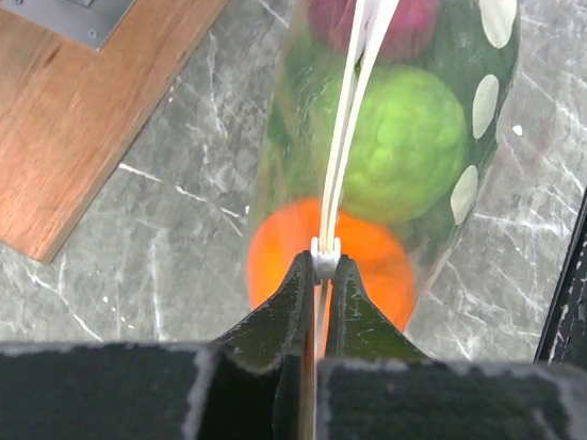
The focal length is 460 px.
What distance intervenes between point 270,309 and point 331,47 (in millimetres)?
124

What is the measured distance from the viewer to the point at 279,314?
0.315 ft

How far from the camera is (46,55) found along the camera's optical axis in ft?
1.35

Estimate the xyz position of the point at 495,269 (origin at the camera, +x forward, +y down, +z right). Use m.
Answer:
(0.357, 0.040, 0.165)

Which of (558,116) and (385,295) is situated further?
(558,116)

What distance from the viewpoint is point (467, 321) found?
34.8 centimetres

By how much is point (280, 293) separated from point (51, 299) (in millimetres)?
322

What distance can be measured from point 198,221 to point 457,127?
0.803ft

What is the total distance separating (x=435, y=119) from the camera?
0.18m

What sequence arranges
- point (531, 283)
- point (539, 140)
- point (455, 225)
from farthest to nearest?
point (539, 140), point (531, 283), point (455, 225)

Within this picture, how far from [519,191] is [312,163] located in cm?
26.6

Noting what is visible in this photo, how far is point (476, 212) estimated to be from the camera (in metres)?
0.37

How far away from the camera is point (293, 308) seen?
100 millimetres

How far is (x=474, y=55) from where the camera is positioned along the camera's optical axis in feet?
0.62

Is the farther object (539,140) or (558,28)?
(558,28)

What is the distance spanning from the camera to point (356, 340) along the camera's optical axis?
3.20 inches

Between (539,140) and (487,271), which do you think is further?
(539,140)

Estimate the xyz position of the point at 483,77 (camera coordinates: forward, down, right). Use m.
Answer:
(0.192, -0.063, 0.083)

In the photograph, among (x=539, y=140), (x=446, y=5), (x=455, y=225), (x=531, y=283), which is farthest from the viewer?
(x=539, y=140)

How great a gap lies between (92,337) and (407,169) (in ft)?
0.94

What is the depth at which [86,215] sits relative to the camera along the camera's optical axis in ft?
1.28

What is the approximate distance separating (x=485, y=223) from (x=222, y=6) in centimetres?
30.5

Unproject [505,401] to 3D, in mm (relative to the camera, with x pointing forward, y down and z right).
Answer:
(30, 13, 15)
